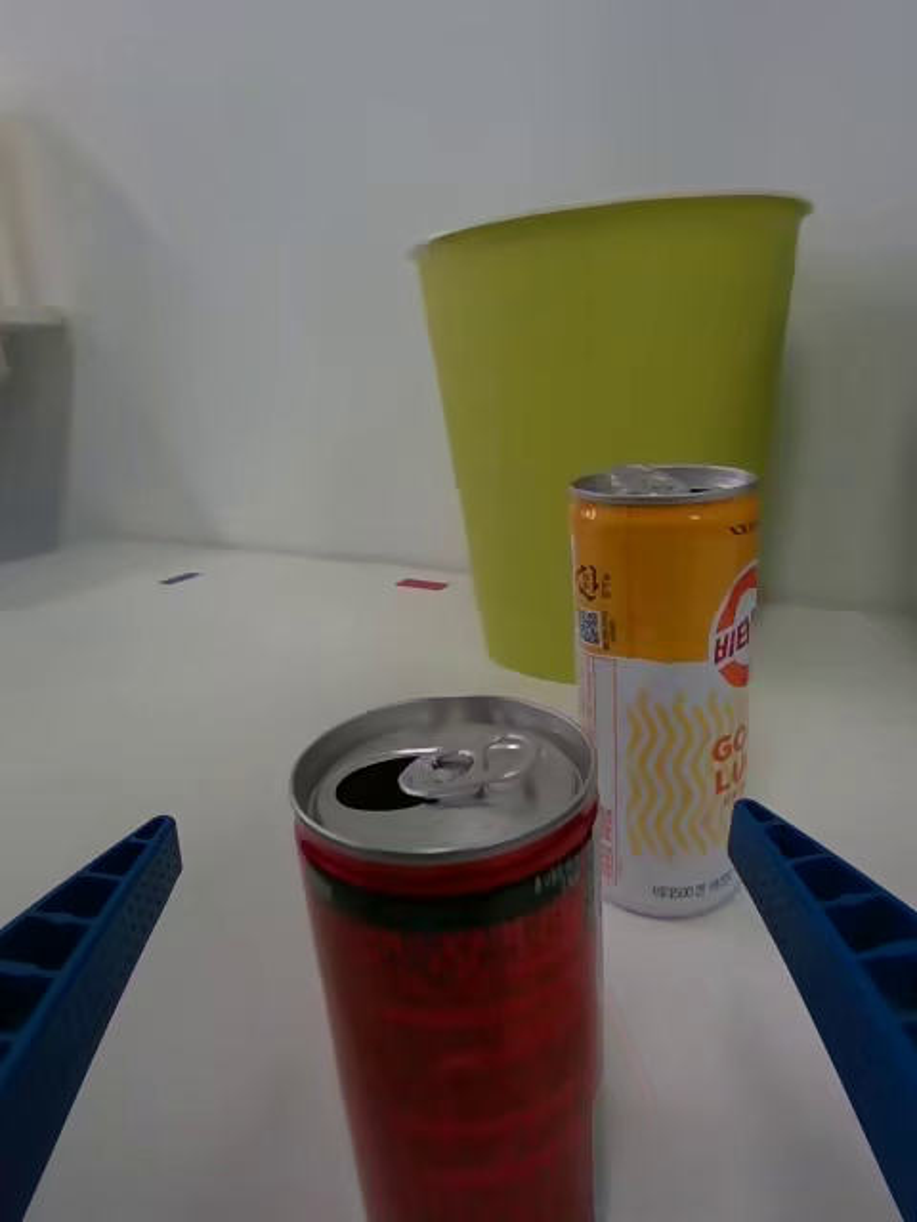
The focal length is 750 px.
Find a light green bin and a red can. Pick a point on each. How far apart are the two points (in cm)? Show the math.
Light green bin: pixel (610, 400), depth ≈ 33.9 cm
Red can: pixel (453, 953), depth ≈ 10.8 cm
Offset in the image plane ≈ 16.2 cm
Depth offset = 33.9 − 10.8 = 23.1 cm
Total distance = √(offset in the image plane² + depth offset²) = √(16.2² + 23.1²) = 28.2 cm
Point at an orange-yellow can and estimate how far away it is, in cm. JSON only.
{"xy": [665, 688], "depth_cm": 20.4}
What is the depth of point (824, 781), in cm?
29.6
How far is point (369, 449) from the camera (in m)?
0.645
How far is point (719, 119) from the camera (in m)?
0.426
